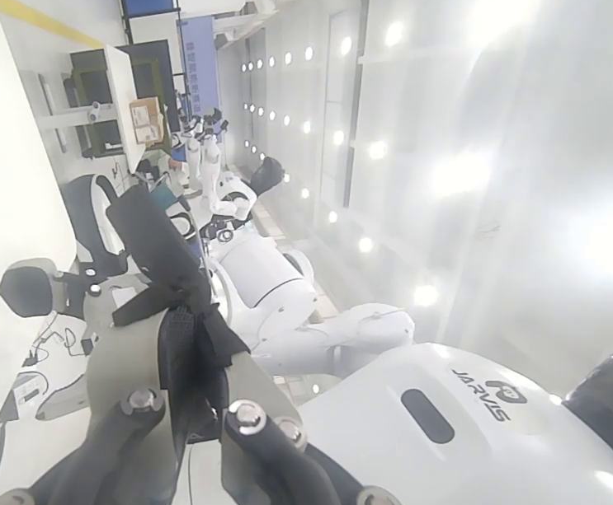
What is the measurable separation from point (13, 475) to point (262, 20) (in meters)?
7.616

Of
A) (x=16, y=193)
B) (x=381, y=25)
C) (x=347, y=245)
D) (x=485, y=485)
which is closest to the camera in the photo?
(x=485, y=485)

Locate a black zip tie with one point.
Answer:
(145, 304)

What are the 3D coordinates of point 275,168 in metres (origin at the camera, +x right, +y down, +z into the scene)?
(-0.275, -0.578, 2.883)

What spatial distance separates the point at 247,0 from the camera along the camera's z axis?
6659 millimetres

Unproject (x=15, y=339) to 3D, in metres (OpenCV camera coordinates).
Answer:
(-0.387, 0.113, 0.398)

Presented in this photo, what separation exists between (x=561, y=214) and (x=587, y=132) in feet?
1.922

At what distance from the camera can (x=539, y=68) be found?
380.8 cm

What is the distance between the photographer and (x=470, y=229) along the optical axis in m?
4.417

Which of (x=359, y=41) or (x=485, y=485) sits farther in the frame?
(x=359, y=41)

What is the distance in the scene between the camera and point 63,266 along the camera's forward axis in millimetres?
619

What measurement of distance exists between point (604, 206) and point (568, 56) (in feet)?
3.696

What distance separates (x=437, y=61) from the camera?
464.2 cm

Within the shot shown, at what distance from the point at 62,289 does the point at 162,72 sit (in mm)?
3359

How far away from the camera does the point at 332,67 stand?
619.2cm

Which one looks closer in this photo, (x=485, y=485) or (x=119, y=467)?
(x=119, y=467)

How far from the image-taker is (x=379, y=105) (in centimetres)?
539.6

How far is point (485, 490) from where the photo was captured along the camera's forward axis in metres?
0.343
